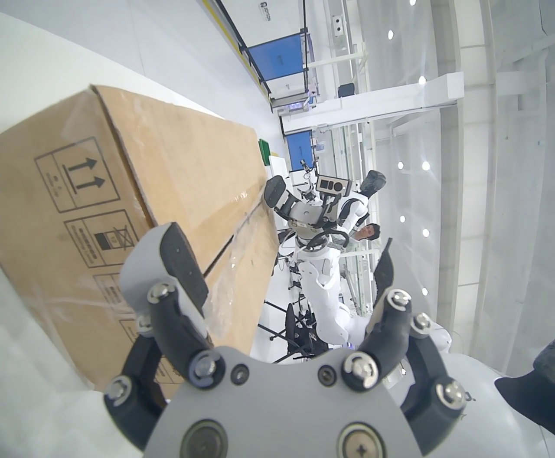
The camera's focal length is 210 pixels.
Looking at this photo, what's the depth of the point at 409,183 in inches? A rough figure will do.
Answer:
219
Looking at this photo, what's the depth of the point at 263,131 in inches? A rough figure will do.
Answer:
160
Looking at this photo, what's the depth of the box at 181,143 in inches? A rough figure will do.
Answer:
6
Looking at this photo, what's the depth of the framed pictogram at 109,237 in inches? A rough figure will do.
Answer:
5
Looking at this photo, what's the depth of the point at 257,277 in inches? A rough figure will do.
Answer:
11
Looking at this photo, what's the depth of the point at 187,60 in inches? A rough figure will do.
Answer:
67
I'm wondering how far the framed pictogram at 109,237 is from the box at 181,143. Give it in inches. A rough figure will do.
Answer:
3
Find the depth of the point at 274,293. Give it in inches. A rough figure will do.
Answer:
135
